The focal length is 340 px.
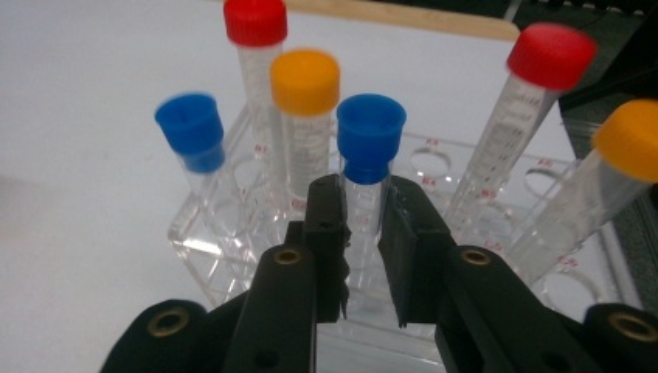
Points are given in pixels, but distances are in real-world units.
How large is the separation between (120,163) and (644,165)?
0.267 meters

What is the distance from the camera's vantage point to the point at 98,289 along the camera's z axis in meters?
0.176

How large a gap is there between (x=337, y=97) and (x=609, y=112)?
60.53 inches

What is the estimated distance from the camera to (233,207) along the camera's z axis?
12.1 cm

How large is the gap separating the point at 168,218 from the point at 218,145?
0.427ft

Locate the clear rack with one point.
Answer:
[204,233]

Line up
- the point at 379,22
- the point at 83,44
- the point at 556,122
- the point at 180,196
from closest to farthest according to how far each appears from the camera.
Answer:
the point at 180,196 → the point at 556,122 → the point at 83,44 → the point at 379,22

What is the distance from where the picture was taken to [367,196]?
82 mm

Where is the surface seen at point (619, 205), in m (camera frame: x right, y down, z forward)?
(0.088, 0.006, 0.100)

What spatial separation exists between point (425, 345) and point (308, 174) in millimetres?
113

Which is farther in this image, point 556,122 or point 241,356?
point 556,122

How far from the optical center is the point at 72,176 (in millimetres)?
223

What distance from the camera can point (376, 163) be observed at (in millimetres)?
73

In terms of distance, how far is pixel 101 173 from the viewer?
8.86 inches

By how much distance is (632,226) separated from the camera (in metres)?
0.962

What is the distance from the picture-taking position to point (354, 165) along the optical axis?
0.074m

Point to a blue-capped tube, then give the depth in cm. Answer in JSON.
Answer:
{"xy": [365, 176], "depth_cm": 7.6}

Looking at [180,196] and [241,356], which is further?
[180,196]

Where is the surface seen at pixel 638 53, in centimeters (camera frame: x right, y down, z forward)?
(92.6, -39.4, 100.2)
